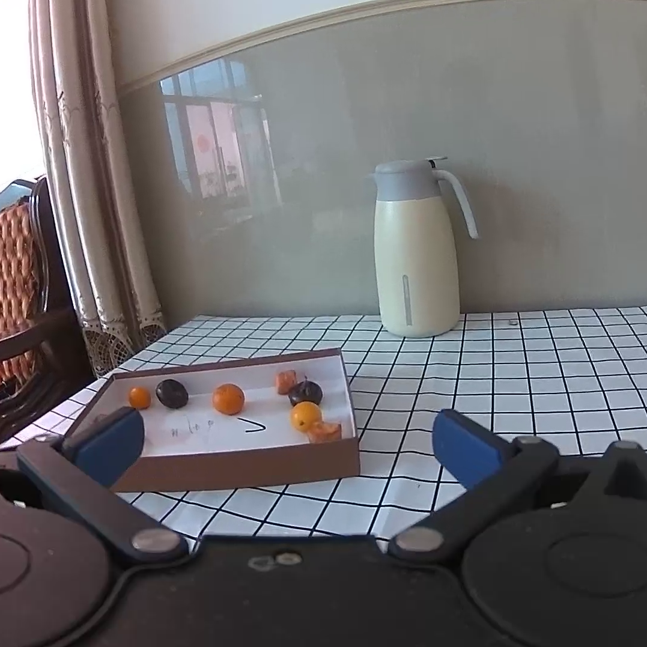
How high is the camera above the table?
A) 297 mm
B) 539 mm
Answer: A
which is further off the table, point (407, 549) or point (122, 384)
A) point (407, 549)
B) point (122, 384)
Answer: A
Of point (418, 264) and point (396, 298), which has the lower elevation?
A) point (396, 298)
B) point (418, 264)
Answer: A
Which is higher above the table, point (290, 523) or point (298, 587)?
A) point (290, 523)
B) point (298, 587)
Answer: B
